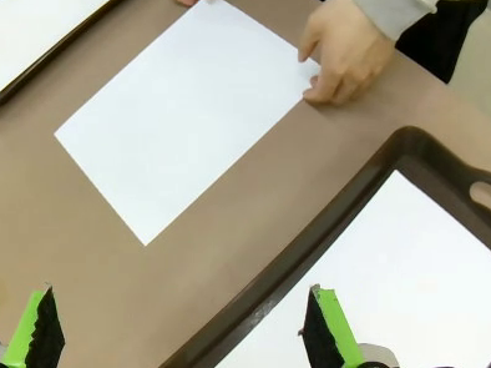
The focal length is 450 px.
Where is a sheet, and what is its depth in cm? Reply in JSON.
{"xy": [180, 115], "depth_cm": 54.3}
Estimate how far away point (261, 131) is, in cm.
50.5
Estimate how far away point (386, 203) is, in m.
0.431
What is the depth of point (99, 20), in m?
0.642
